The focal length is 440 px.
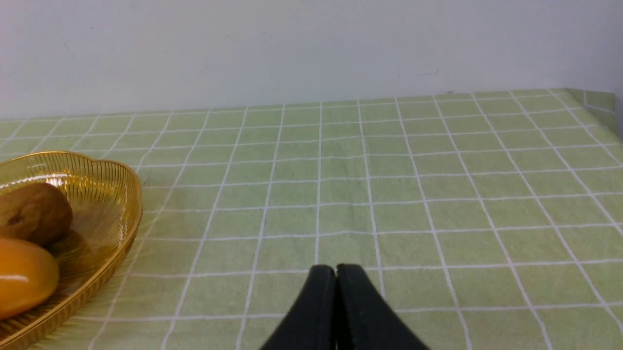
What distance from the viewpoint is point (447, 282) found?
312 mm

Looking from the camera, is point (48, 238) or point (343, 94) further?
point (343, 94)

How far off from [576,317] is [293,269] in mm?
190

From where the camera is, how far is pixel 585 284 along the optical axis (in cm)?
30.3

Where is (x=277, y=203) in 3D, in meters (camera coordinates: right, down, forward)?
(-0.039, 0.019, 0.399)

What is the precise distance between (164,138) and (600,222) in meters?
0.441

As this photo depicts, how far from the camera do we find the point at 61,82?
21.67 inches

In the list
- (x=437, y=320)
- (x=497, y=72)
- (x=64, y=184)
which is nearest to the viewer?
(x=437, y=320)

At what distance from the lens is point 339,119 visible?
52.4 cm

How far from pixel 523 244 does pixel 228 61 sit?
383mm

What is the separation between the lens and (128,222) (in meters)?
0.367

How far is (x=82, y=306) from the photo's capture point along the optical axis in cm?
31.1

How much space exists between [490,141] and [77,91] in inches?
19.59

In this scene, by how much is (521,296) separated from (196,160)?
333mm

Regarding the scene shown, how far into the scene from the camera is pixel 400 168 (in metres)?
0.433

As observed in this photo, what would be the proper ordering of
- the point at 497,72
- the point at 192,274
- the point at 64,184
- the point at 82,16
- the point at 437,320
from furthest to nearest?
the point at 497,72 → the point at 82,16 → the point at 64,184 → the point at 192,274 → the point at 437,320

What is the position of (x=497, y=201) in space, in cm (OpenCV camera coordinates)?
(15.2, 1.6, 38.2)

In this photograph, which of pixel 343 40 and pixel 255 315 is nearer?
pixel 255 315

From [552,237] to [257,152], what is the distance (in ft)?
0.949

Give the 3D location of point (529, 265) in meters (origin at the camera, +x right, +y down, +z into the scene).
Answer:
(0.151, 0.060, 0.320)

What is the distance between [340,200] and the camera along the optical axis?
398mm

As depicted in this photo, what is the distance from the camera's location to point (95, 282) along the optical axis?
29.8 centimetres

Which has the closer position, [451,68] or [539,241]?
[539,241]
